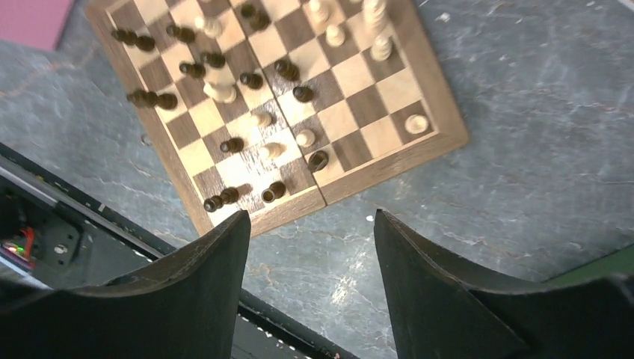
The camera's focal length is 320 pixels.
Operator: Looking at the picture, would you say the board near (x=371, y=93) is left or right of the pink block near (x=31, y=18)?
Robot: right
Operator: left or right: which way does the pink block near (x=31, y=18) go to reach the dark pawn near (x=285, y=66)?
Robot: right
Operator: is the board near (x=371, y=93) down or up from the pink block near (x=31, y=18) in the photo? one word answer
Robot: down
